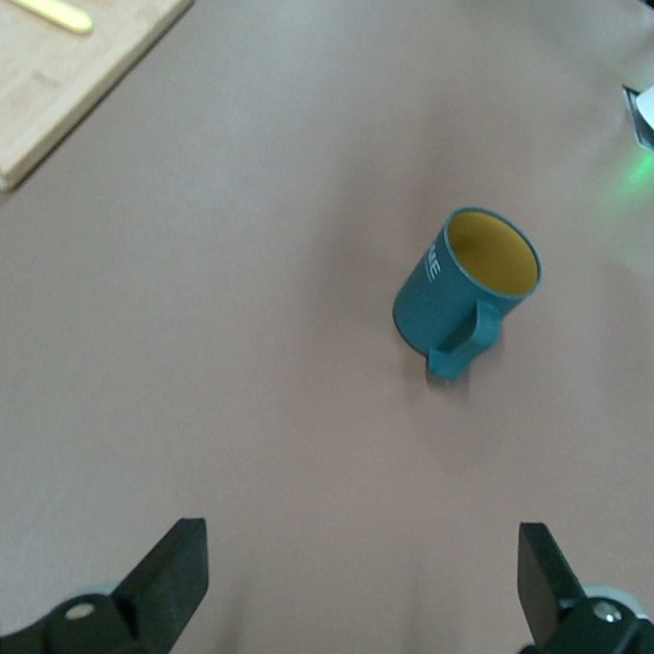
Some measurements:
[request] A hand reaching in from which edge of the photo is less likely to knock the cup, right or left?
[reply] left
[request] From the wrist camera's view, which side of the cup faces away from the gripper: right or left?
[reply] right
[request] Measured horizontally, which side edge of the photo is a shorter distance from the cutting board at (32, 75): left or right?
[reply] left
